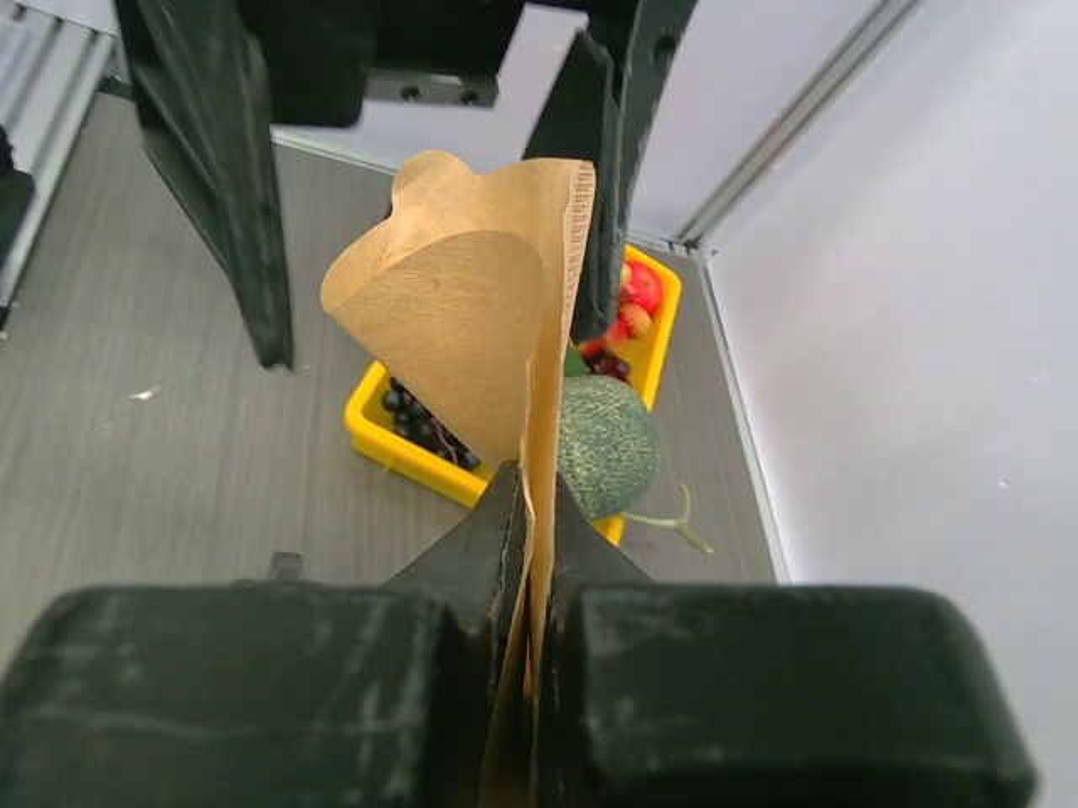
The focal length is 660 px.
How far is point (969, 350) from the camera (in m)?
0.570
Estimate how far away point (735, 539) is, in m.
0.691
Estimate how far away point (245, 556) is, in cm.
48.1
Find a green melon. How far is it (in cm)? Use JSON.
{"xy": [608, 436], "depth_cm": 48.7}
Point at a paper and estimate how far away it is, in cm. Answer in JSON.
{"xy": [455, 293], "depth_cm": 11.8}
